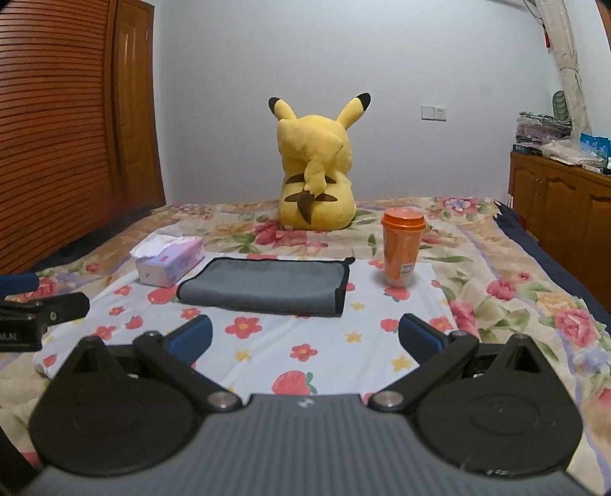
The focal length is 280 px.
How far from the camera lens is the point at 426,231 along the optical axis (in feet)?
2.63

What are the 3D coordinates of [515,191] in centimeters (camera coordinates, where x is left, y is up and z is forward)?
(-138.9, 39.3, 148.4)

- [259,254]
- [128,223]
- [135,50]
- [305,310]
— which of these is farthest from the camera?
[135,50]

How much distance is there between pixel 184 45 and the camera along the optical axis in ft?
5.00

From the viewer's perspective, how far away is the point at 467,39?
1.24 metres

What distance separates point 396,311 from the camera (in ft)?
1.44

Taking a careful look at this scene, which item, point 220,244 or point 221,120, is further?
point 221,120

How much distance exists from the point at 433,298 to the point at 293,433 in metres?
0.48

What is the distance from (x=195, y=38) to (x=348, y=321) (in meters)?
2.15

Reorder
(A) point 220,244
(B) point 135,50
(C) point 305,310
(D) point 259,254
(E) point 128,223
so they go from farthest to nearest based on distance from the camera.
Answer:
(B) point 135,50, (E) point 128,223, (A) point 220,244, (D) point 259,254, (C) point 305,310

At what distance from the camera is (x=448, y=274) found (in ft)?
1.82

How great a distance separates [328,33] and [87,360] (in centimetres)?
196.1

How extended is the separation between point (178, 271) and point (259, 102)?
150.5 centimetres

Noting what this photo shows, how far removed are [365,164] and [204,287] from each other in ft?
4.91

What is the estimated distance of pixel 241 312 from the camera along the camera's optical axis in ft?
1.49

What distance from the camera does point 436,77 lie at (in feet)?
4.62

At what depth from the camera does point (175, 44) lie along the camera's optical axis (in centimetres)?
152.2

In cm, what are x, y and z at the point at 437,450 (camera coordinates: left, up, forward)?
(-2.3, -3.6, 3.8)

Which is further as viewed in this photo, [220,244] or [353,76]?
[353,76]

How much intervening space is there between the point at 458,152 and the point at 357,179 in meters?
0.71

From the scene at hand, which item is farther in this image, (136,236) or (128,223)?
(128,223)

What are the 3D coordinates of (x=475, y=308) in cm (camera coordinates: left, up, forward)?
(-30.6, -10.7, 44.4)

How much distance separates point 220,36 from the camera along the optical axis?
148.3cm
